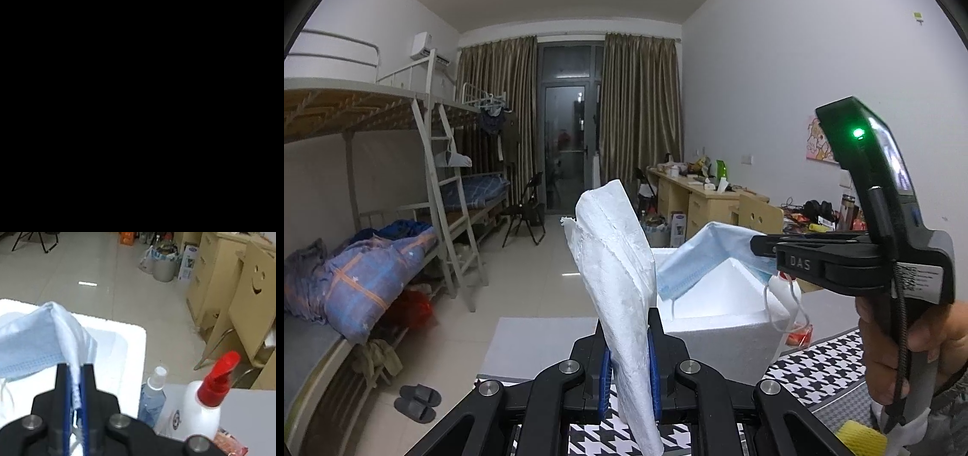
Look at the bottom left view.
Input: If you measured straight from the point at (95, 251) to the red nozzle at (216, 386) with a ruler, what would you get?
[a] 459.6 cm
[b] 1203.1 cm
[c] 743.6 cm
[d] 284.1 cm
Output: d
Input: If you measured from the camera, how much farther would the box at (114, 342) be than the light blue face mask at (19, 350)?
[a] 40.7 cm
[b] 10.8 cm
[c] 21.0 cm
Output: b
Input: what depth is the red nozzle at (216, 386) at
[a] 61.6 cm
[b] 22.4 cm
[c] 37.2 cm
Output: b
